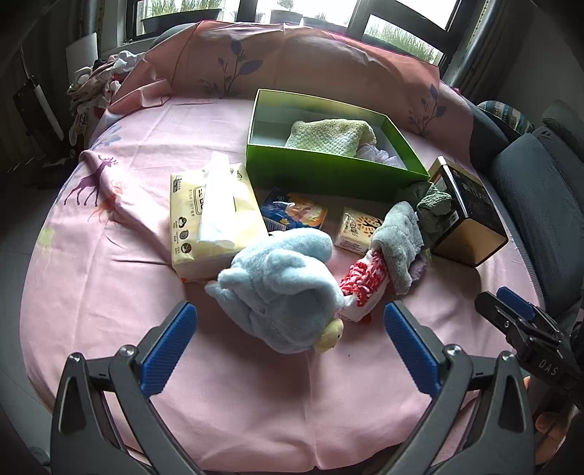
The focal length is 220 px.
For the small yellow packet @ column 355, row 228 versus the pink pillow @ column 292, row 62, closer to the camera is the small yellow packet.
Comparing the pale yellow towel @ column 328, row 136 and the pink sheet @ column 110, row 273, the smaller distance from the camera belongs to the pink sheet.
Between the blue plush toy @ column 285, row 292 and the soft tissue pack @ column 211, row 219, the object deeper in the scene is the soft tissue pack.
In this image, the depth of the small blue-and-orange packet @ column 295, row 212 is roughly 25.2 centimeters.
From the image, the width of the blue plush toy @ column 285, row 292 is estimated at 10.3 centimeters.
